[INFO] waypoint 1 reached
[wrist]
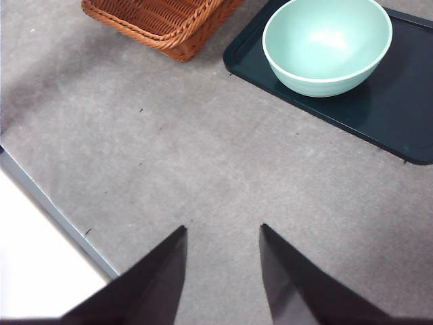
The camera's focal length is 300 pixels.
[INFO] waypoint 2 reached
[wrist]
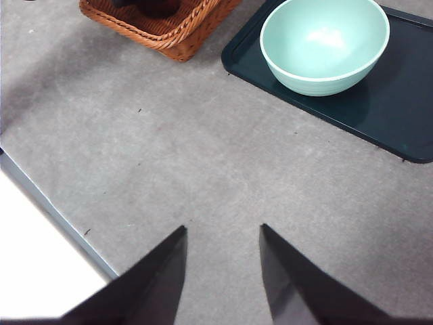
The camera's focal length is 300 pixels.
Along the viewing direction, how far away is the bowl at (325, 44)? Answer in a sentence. The bowl at (325, 44) lies at roughly 0.356 m from the camera.
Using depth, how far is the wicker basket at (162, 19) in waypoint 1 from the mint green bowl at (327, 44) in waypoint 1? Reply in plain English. Straight-line distance, the wicker basket at (162, 19) in waypoint 1 to the mint green bowl at (327, 44) in waypoint 1: 0.237 m.
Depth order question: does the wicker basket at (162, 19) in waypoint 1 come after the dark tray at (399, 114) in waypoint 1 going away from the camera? yep
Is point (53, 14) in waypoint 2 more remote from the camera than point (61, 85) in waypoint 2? yep
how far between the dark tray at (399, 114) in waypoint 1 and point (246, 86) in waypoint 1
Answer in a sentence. The actual distance between the dark tray at (399, 114) in waypoint 1 and point (246, 86) in waypoint 1 is close to 0.167 m.
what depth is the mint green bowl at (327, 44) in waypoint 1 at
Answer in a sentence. The distance between the camera and the mint green bowl at (327, 44) in waypoint 1 comes out to 0.355 m.
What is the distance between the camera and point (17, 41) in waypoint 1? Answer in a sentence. From the lens, point (17, 41) in waypoint 1 is about 0.519 m away.
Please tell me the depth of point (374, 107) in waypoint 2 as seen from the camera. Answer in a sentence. Relative to the camera, point (374, 107) in waypoint 2 sits at a depth of 0.314 m.
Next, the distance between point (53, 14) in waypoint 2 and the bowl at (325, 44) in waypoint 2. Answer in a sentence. The actual distance between point (53, 14) in waypoint 2 and the bowl at (325, 44) in waypoint 2 is close to 0.460 m.
